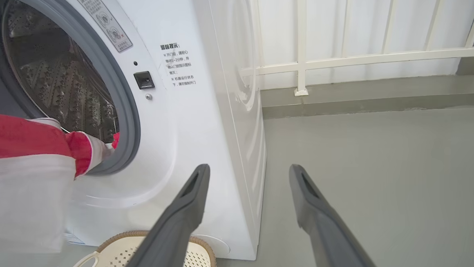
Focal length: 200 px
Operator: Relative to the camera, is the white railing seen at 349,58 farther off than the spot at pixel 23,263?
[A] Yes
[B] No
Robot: A
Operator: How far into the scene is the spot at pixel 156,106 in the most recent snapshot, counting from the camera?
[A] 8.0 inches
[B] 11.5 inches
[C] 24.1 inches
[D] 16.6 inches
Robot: B
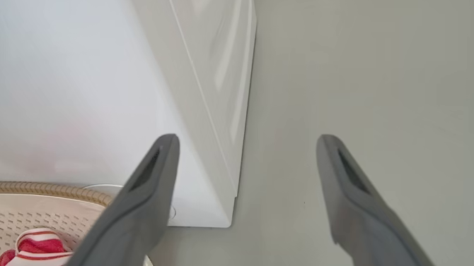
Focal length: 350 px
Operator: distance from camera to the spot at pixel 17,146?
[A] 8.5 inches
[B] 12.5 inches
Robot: B
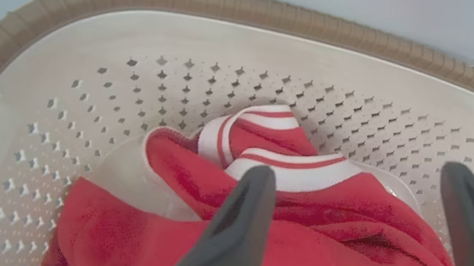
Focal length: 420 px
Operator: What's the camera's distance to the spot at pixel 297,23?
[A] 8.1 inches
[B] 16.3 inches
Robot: A
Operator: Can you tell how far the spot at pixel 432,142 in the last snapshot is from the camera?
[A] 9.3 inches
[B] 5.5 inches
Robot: A
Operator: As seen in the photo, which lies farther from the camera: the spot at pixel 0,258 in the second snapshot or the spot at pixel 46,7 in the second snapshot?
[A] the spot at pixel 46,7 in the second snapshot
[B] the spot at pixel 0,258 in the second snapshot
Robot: B
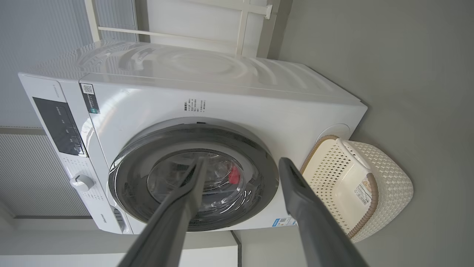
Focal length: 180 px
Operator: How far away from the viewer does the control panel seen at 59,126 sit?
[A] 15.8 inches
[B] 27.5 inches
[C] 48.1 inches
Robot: A
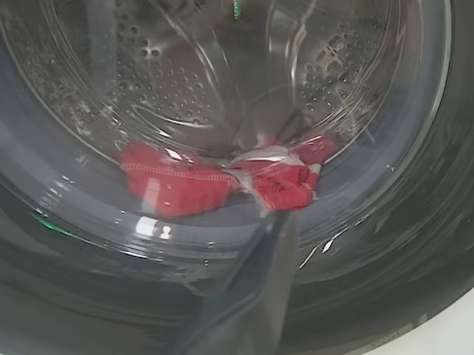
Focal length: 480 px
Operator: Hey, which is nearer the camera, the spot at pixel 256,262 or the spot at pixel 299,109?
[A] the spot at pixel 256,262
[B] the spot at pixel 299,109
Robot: A
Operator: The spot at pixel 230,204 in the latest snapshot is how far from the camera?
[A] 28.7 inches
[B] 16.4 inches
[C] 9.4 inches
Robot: B
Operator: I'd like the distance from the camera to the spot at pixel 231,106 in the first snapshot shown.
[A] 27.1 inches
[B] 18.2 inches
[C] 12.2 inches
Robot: C
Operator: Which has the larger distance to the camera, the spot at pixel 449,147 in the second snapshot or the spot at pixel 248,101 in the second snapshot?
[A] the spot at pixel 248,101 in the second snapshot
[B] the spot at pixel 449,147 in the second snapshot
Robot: A
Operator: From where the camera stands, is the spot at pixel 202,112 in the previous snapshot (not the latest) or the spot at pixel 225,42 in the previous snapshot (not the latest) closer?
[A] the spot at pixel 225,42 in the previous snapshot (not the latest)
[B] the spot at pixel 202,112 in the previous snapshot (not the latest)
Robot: B
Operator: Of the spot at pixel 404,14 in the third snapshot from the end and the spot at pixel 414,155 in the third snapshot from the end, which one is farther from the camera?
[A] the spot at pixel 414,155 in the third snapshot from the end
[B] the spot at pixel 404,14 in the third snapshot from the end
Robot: A
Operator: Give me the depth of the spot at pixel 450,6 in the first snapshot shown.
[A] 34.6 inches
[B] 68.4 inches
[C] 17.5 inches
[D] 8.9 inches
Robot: A
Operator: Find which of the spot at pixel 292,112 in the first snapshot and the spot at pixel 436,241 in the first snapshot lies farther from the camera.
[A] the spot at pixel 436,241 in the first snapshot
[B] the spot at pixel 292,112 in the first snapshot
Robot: B
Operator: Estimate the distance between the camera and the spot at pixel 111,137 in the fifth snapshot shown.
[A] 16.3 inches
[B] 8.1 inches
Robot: A
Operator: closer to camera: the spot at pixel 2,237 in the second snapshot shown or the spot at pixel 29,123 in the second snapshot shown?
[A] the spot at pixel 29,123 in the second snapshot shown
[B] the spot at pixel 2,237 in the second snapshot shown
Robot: A
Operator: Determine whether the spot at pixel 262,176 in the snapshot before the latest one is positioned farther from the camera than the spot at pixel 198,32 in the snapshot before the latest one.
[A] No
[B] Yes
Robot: A
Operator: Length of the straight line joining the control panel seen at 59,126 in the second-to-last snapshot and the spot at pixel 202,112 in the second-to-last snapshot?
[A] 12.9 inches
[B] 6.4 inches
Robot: A
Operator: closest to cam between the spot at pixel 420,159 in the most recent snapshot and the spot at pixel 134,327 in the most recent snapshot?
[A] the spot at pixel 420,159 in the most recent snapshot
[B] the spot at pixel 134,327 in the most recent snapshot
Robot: A
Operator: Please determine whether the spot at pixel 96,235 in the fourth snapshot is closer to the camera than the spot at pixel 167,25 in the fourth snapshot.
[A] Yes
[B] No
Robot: B
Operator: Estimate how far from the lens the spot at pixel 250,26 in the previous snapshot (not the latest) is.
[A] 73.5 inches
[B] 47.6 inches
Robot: B
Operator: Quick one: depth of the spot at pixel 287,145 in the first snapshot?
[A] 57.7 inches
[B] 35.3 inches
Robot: B
